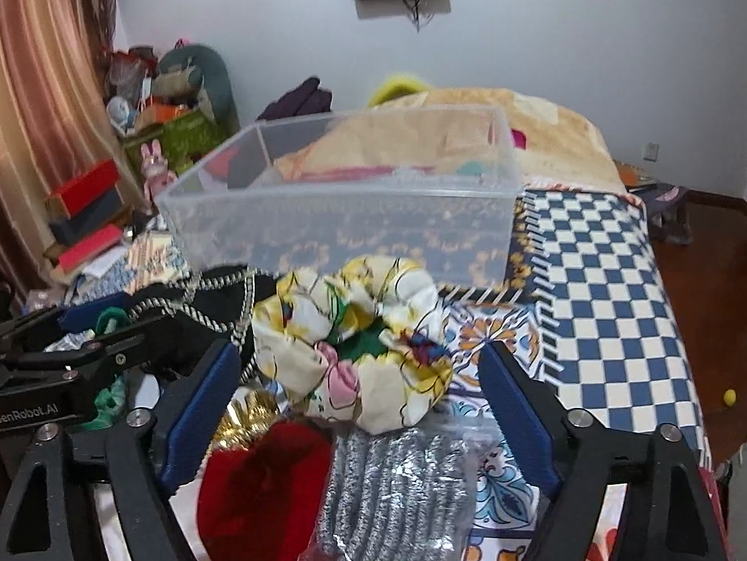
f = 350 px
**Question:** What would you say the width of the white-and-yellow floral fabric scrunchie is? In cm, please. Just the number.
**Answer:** 7.6

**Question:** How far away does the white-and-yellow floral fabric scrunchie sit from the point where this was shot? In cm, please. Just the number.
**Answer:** 15.1

